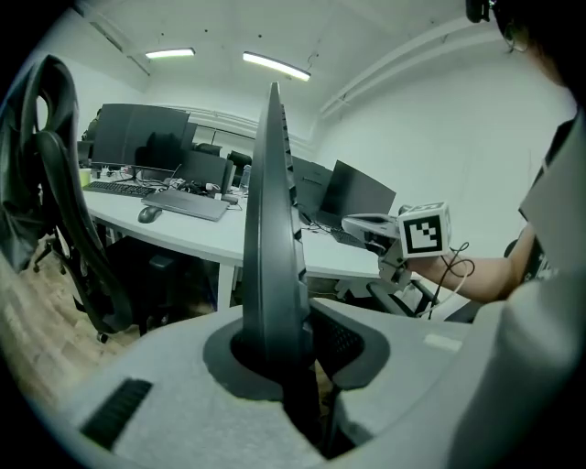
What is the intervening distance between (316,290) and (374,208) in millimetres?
1164

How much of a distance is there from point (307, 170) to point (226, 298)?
1038mm

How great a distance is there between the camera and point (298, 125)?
2.849m

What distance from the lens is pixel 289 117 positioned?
2.720 m

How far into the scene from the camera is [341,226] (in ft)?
3.625

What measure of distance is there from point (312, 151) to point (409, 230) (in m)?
3.820

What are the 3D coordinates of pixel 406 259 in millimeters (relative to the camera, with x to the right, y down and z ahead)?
(180, 44, 185)

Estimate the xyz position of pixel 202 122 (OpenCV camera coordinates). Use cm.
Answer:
(-224.7, -272.5, 249.5)

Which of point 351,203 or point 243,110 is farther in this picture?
point 243,110

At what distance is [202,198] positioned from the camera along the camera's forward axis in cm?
63.7

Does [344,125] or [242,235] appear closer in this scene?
[242,235]

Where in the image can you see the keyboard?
[273,229]

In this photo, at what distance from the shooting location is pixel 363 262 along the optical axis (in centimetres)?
63.9

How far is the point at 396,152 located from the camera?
131.3 cm

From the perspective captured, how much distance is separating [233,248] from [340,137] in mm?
3121

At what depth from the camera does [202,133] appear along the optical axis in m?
2.820

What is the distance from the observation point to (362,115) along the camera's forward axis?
1.949 metres
